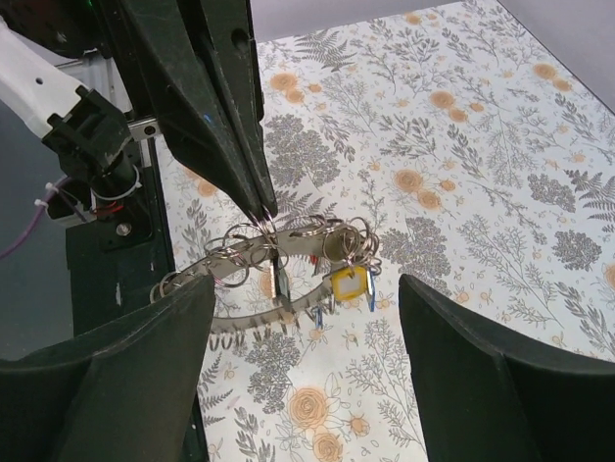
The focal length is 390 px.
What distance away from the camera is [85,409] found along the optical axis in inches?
2.53

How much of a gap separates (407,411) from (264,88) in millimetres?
525

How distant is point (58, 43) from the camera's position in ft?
0.88

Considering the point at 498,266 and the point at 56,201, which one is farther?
the point at 56,201

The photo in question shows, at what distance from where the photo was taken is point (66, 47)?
0.880ft

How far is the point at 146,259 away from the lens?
0.49 metres

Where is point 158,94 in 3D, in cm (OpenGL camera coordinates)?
(-7.2, 6.5, -18.4)

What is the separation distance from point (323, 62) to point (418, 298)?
0.64m

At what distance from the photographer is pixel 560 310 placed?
0.45 metres

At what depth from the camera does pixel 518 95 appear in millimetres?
632

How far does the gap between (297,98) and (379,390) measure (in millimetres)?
459

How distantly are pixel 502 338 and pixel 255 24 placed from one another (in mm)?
786

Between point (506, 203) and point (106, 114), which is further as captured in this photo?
point (506, 203)

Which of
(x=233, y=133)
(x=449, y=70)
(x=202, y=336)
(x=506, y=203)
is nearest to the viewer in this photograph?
(x=202, y=336)

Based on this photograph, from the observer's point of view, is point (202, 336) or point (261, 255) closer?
point (202, 336)

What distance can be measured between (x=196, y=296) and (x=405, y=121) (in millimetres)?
552

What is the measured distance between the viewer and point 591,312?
446 millimetres

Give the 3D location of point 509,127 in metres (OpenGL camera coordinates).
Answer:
(0.315, 0.162, -0.595)

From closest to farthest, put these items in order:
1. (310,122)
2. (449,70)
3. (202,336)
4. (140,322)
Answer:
(140,322), (202,336), (310,122), (449,70)

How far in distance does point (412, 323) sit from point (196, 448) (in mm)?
349

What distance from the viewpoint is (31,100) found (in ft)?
1.27

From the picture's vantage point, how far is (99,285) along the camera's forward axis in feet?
1.55

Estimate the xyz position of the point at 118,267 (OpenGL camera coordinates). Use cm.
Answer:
(-23.9, -4.6, -48.6)
